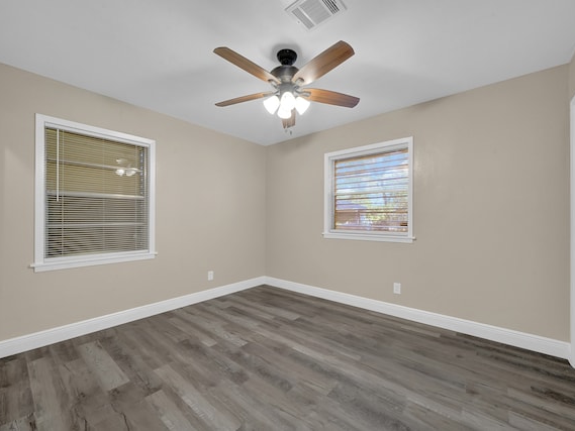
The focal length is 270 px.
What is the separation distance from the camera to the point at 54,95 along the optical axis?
274 centimetres

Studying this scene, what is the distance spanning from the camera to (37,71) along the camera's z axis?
2.57 m

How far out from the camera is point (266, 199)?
16.2ft

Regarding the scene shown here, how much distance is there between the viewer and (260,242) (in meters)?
4.85

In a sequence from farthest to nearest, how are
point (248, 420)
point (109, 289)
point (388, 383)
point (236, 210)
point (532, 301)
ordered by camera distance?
point (236, 210) → point (109, 289) → point (532, 301) → point (388, 383) → point (248, 420)

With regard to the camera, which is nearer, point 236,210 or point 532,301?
point 532,301

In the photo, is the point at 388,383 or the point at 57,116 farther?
the point at 57,116

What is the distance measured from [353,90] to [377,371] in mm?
2673

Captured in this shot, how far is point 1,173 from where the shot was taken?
245 cm

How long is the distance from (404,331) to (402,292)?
1.67 ft

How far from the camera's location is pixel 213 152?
414 cm

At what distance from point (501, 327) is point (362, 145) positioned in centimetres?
255

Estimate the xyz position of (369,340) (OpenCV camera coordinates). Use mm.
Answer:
(835, 1268, 2687)

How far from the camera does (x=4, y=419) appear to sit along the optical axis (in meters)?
1.73

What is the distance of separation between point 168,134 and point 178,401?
3.04 metres

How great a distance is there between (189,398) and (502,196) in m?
3.23

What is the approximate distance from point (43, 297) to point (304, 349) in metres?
2.56

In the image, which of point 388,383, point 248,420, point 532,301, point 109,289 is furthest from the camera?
point 109,289

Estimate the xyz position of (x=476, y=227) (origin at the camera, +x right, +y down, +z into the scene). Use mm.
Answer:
(1971, 127, 2724)

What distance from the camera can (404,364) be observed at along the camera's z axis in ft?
7.36

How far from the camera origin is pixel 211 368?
2.24 meters

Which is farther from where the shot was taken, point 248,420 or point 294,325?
point 294,325

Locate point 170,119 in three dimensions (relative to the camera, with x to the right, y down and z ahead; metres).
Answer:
(-1.55, -1.28, 3.64)
